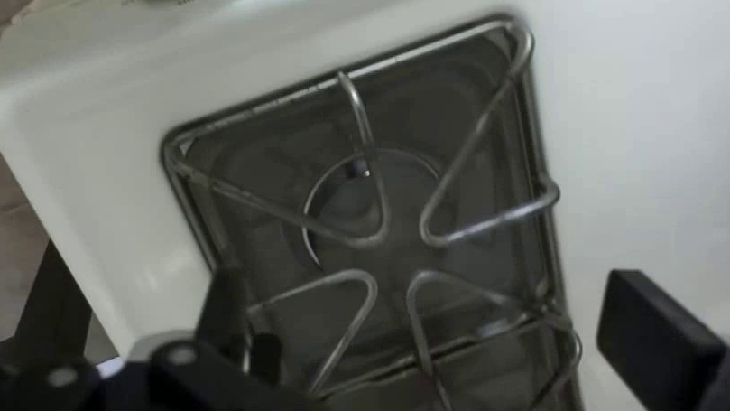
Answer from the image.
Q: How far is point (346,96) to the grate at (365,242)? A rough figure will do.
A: roughly 96 millimetres
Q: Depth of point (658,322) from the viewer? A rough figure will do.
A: roughly 141 millimetres
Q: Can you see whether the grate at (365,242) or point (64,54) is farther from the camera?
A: the grate at (365,242)
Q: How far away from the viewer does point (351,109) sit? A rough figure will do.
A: roughly 385 millimetres
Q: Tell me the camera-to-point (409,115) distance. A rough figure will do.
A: roughly 396 millimetres
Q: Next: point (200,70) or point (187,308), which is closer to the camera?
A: point (200,70)
